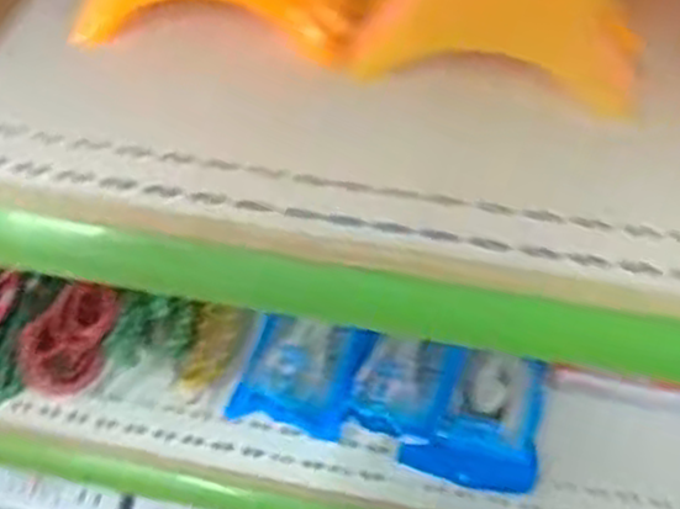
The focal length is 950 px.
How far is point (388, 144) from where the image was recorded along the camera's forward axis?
56.2 centimetres

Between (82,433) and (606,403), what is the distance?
43.0 centimetres

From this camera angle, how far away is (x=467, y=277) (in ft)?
1.57

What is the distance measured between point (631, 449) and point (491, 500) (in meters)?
0.13

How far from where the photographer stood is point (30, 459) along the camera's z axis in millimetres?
752

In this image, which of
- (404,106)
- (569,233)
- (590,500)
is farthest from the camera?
(590,500)

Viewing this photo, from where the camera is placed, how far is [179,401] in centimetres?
76.5

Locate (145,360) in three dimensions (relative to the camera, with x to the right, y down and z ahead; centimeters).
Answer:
(-16.2, 8.8, 78.1)

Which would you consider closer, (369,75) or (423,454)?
(369,75)

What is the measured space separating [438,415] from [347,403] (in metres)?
0.07

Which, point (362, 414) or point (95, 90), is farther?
point (362, 414)

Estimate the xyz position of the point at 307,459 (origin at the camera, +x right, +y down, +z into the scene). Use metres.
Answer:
(-0.026, 0.164, 0.752)

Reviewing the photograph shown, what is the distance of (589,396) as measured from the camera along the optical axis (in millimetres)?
780

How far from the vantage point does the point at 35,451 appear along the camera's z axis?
2.466ft

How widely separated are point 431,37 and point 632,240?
16.0cm

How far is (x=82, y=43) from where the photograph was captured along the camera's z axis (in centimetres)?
57.2

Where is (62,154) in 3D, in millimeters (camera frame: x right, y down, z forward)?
(-152, -54, 518)

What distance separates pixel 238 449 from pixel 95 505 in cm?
33.7

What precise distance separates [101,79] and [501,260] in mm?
272

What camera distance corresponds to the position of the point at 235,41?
57.0cm

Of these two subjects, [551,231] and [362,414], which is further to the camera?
[362,414]

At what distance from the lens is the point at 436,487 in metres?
0.72

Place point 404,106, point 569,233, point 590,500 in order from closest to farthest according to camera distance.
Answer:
point 569,233, point 404,106, point 590,500
